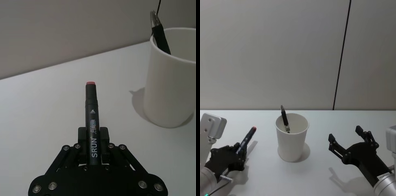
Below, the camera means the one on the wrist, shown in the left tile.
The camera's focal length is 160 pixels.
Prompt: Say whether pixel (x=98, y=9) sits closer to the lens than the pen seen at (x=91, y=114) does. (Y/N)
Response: N

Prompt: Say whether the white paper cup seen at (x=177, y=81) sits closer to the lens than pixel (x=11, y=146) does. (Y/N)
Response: Y

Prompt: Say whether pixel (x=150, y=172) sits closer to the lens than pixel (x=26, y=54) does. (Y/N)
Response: Y

